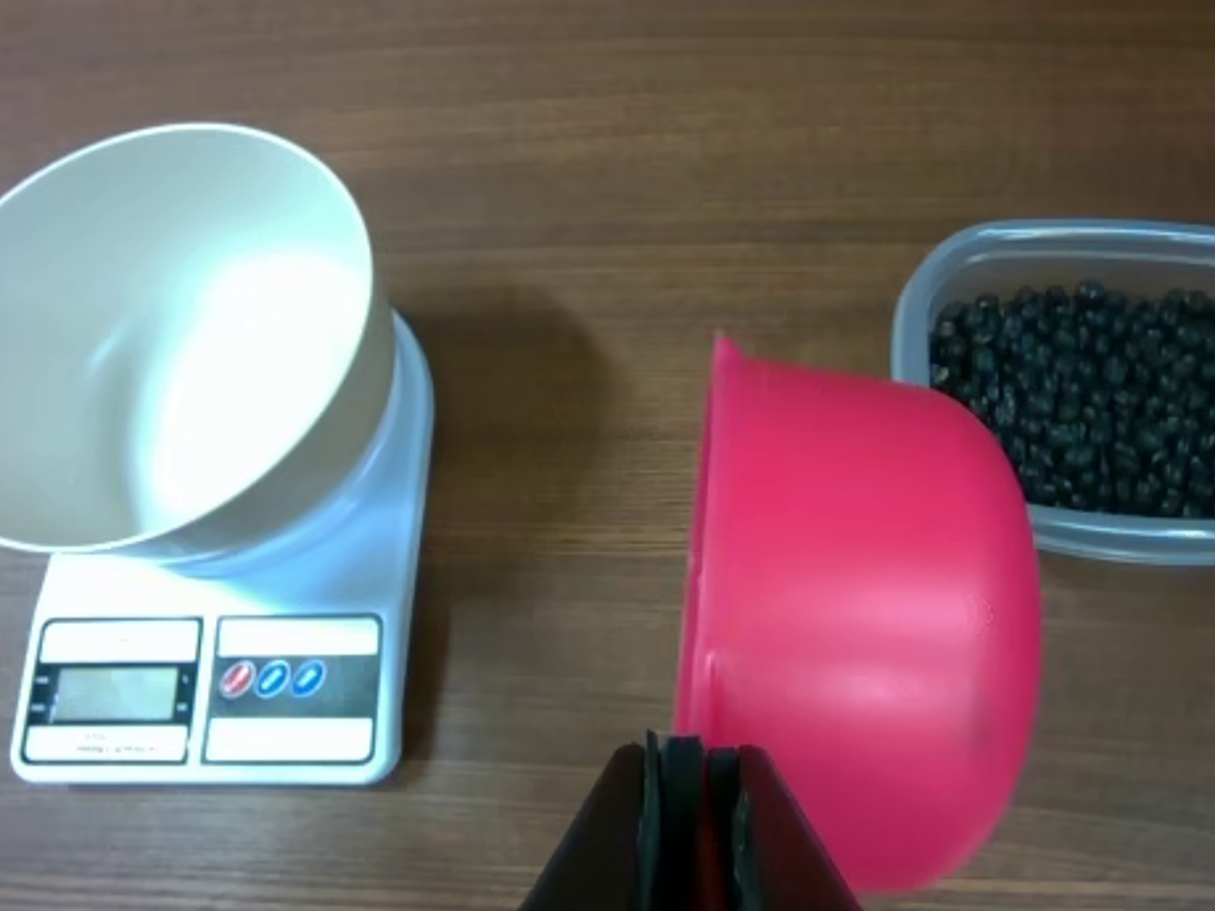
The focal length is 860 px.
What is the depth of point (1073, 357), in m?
0.309
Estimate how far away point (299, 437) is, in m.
0.264
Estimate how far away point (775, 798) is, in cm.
7.8
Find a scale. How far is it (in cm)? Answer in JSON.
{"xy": [212, 672], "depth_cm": 32.7}
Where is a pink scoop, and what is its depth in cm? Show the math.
Pixel: (865, 619)
Edges: (687, 603), (1039, 643)
Apparent size = sqrt((1039 - 687)^2 + (643 - 603)^2) = 354 px
Real size ≈ 4.8 cm
Distance from the camera = focal length * real size / apparent size = 860 * 4.8 / 354 = 11.7 cm
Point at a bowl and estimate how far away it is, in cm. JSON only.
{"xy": [1145, 260], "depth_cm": 30.7}
